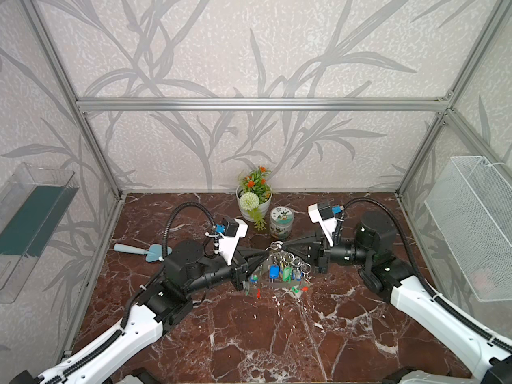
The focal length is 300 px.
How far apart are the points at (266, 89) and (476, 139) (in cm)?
63.7
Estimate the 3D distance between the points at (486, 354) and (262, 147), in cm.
88.9
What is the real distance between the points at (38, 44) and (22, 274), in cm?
62.5
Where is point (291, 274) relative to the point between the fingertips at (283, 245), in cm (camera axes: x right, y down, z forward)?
1.9, 6.8, 1.0
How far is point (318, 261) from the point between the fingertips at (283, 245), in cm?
9.1
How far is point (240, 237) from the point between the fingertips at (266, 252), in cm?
10.3
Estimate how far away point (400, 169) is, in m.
1.211
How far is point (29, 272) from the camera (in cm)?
62.3
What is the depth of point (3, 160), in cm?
70.7
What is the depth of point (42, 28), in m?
0.790
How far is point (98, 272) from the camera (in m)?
1.015
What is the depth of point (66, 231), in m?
0.954
